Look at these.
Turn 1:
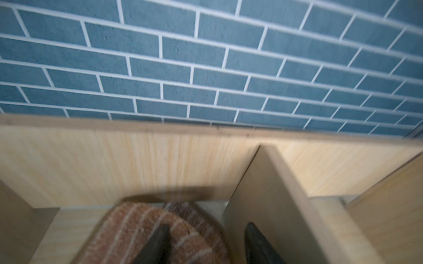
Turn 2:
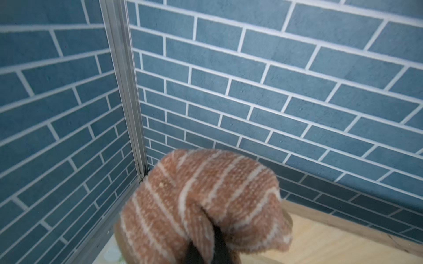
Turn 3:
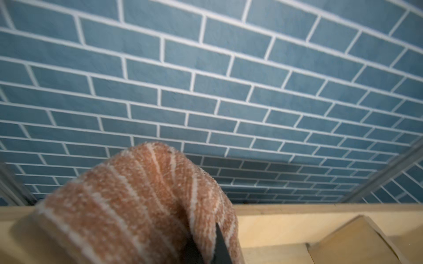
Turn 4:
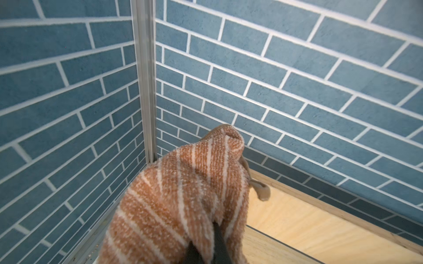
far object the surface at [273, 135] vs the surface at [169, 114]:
surface at [169, 114]
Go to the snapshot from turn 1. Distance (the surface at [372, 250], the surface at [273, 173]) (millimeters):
203
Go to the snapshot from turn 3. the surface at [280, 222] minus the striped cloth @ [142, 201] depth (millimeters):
112
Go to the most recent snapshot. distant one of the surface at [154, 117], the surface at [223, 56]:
surface at [154, 117]
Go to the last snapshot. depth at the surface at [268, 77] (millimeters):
306
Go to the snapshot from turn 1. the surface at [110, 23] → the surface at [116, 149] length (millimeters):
254
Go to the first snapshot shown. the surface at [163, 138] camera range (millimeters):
103
